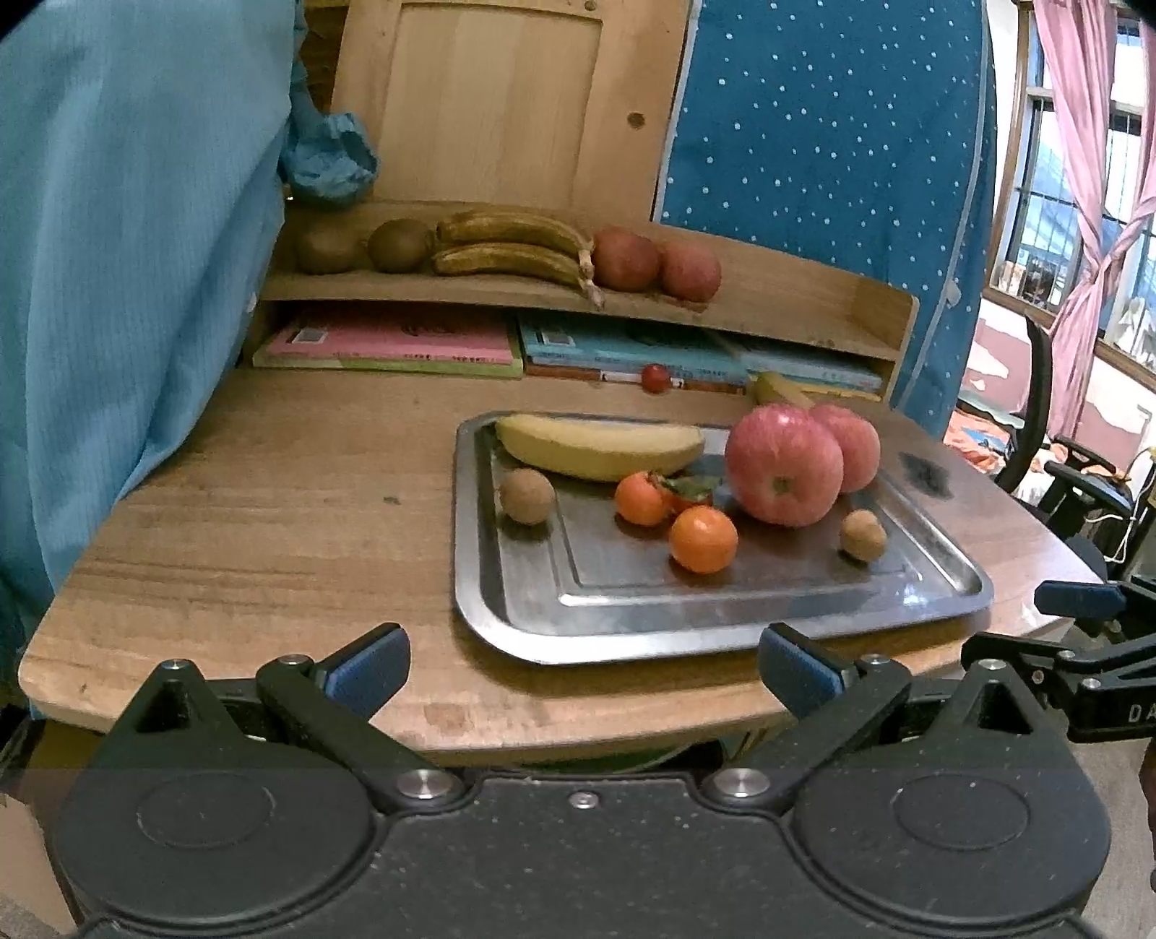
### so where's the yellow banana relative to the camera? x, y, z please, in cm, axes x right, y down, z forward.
(0.9, -2.9, 29.7)

